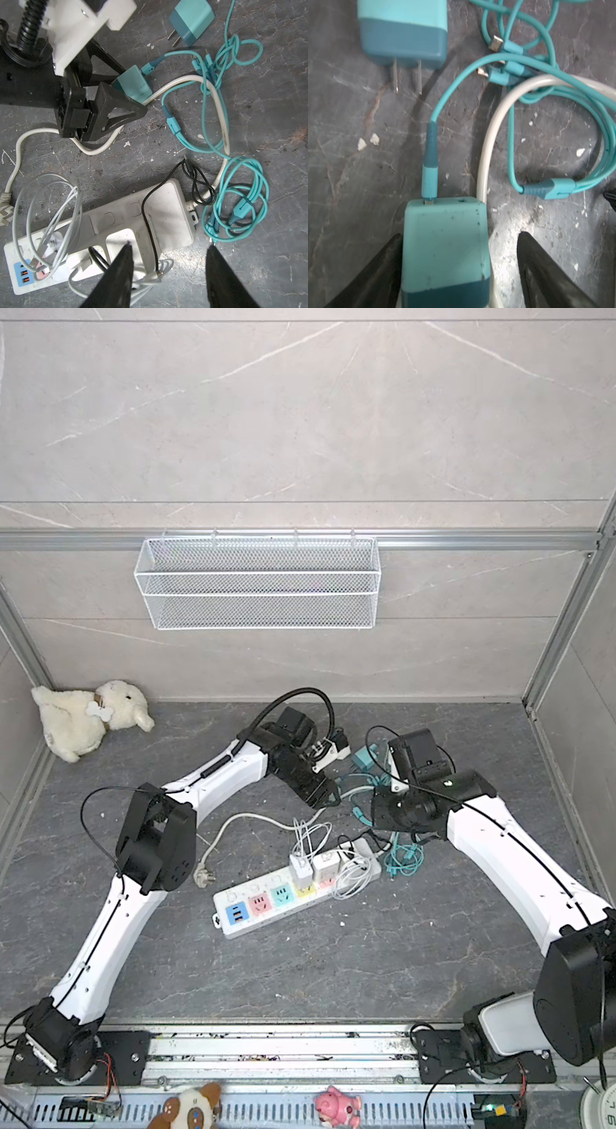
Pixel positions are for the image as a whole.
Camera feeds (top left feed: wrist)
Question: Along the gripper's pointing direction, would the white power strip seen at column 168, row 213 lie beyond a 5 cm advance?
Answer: Yes

